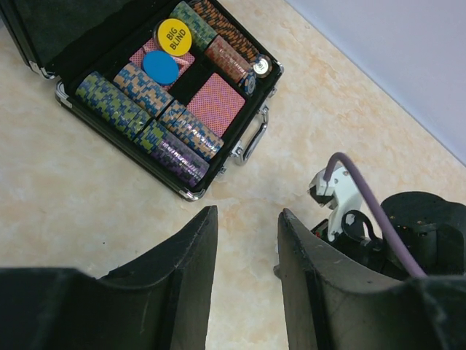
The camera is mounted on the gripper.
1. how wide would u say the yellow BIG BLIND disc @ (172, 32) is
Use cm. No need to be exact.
about 5 centimetres
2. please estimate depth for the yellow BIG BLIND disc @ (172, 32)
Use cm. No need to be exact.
about 44 centimetres
